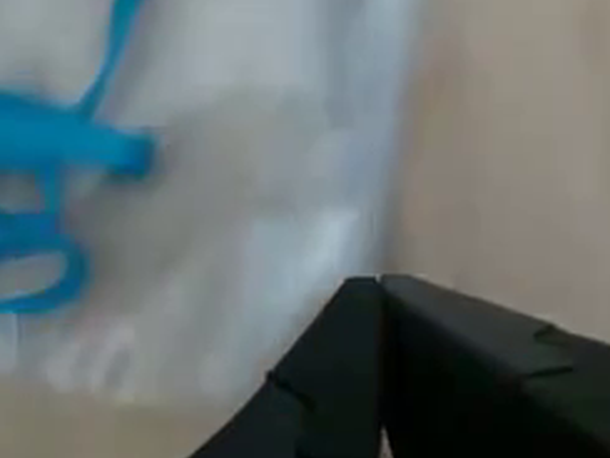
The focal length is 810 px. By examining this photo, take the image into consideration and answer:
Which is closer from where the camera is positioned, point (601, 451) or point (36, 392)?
point (601, 451)

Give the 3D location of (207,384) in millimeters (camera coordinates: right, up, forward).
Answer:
(-16, -25, 132)

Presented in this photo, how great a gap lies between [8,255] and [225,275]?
36mm

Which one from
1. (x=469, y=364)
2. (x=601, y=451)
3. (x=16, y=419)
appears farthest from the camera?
(x=16, y=419)

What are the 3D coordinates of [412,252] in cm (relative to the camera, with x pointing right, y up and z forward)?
(1.8, -0.4, 13.4)

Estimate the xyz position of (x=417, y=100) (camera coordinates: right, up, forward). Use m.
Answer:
(0.019, 0.022, 0.136)

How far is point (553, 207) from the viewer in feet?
0.443

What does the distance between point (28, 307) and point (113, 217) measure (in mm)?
20

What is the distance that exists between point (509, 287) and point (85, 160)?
7.3 centimetres

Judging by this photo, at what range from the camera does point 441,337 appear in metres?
0.084

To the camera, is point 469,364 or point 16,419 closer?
point 469,364

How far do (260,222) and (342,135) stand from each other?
0.020 m

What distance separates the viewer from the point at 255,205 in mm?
134

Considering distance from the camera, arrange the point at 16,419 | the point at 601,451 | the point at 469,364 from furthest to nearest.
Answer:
the point at 16,419 > the point at 469,364 > the point at 601,451

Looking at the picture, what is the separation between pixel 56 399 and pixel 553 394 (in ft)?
0.293

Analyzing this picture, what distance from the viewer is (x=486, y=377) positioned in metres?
0.074

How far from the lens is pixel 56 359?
13.1 centimetres

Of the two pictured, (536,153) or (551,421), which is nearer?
(551,421)

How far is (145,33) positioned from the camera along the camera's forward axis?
0.445 feet

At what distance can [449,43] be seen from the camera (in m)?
0.137

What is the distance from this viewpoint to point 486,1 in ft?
0.451

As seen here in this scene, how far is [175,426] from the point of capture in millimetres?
131

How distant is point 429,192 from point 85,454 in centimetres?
7.0
